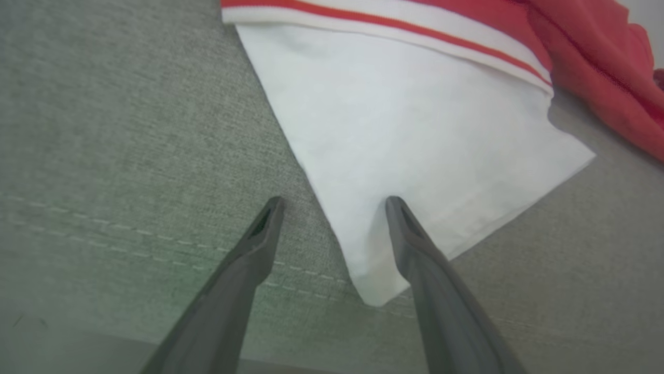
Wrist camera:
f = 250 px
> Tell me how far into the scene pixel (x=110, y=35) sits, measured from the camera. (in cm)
8 centimetres
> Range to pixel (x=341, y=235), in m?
0.10 metres
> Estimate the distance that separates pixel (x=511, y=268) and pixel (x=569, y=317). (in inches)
2 inches
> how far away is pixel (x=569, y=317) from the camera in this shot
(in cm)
14 centimetres
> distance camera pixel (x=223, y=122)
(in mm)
88 millimetres
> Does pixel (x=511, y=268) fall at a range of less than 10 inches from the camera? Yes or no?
yes
